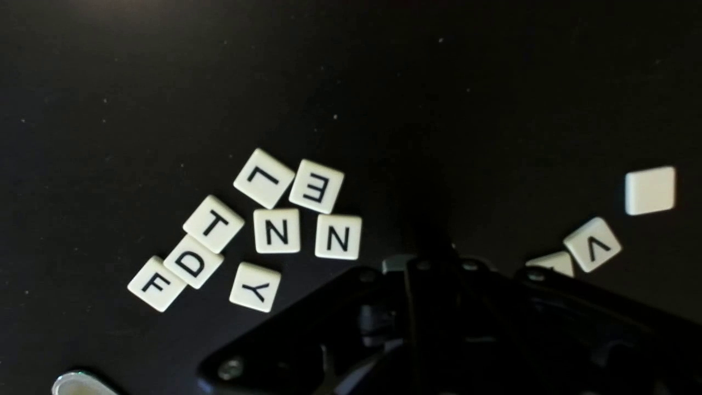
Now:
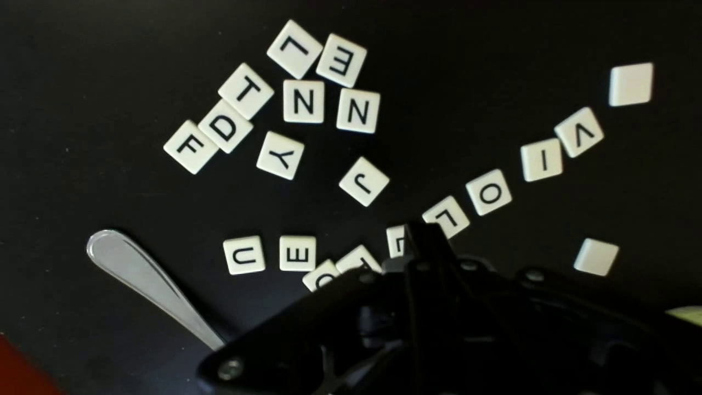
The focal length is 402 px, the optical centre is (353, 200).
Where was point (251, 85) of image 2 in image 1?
[218, 219]
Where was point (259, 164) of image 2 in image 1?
[232, 299]
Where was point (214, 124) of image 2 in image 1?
[180, 260]
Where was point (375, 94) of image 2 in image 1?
[356, 219]
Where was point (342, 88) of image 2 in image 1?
[319, 214]
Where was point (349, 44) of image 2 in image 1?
[323, 170]
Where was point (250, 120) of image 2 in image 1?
[219, 254]
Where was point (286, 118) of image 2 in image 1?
[259, 250]
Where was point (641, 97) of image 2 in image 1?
[663, 204]
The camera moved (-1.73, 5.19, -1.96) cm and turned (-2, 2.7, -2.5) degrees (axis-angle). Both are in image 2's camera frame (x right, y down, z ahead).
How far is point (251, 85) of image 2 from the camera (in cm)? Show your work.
Match in image 1: (218, 219)
Lens distortion: small
Corrected for the turn = (218, 219) rotated by (2, -2.7, 2.5) degrees = (196, 199)
Disparity in y = 199 − 85 = 114 px
Pixels from centre = 199 − 200 = -1 px
Depth = (focal length × move down − pixels from centre × move ahead) / disparity = (402 × 5.19 − (-1) × (-1.96)) / 114 = (2086.38 − 1.96) / 114 = 2084.42 / 114 = 18.3 cm
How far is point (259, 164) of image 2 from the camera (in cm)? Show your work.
Match in image 1: (232, 299)
Lens distortion: small
Corrected for the turn = (232, 299) rotated by (2, -2.7, 2.5) degrees = (208, 280)
Disparity in y = 280 − 164 = 116 px
Pixels from centre = 280 − 200 = 80 px
Depth = (focal length × move down − pixels from centre × move ahead) / disparity = (402 × 5.19 − 80 × (-1.96)) / 116 = (2086.38 − (-156.8)) / 116 = 2243.18 / 116 = 19.3 cm
